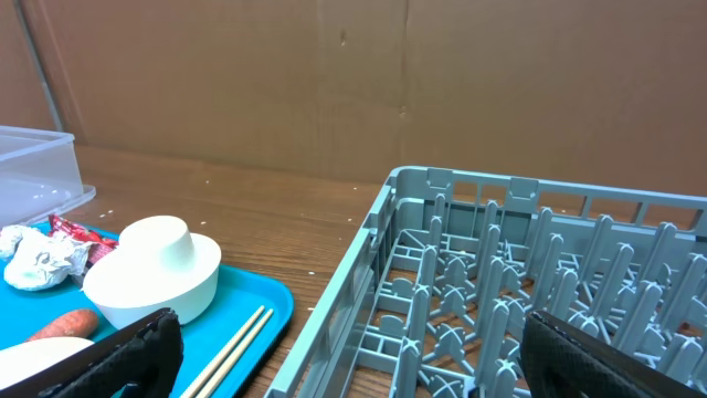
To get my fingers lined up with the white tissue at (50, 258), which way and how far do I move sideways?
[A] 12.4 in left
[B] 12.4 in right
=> A
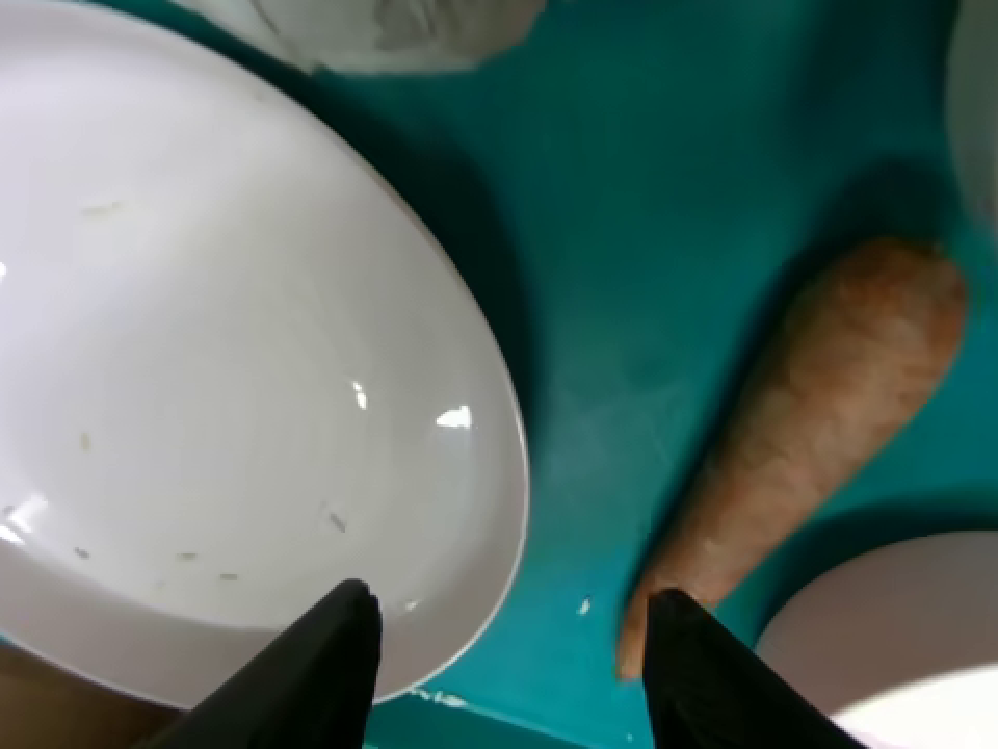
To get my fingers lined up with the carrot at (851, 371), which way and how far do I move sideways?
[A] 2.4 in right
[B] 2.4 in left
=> A
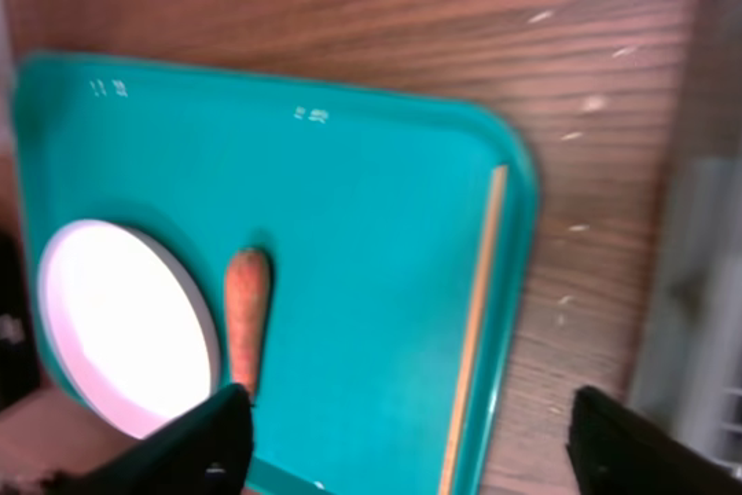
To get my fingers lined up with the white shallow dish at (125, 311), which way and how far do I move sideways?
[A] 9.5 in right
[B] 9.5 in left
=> B
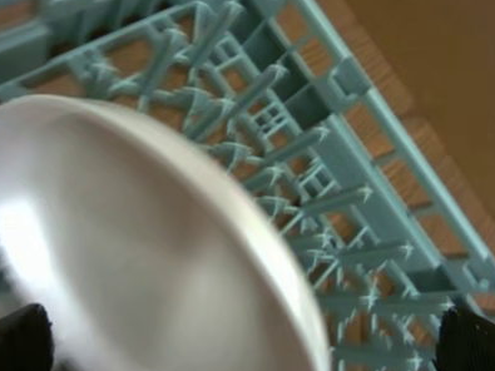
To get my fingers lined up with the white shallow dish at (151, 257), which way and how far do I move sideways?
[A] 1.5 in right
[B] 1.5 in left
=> B
